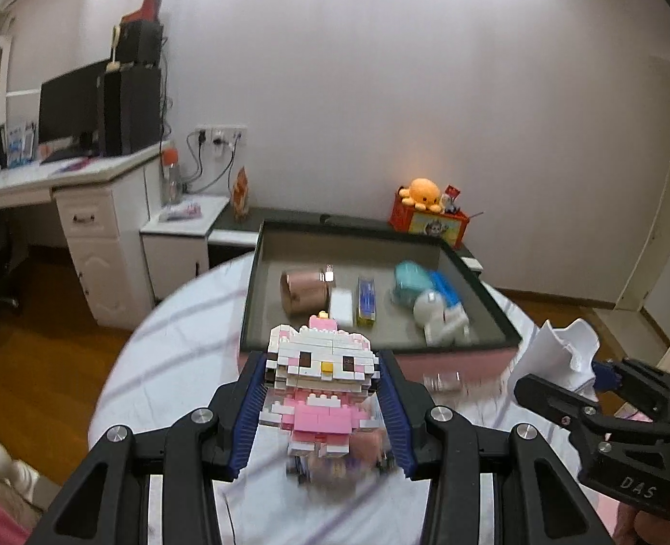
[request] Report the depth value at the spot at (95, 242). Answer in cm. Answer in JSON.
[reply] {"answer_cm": 84.4}
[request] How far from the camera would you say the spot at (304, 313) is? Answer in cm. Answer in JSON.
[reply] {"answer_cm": 32.4}
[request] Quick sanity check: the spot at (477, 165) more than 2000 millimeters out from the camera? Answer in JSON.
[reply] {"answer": false}
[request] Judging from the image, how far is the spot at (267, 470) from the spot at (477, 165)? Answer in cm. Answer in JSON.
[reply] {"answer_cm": 158.4}
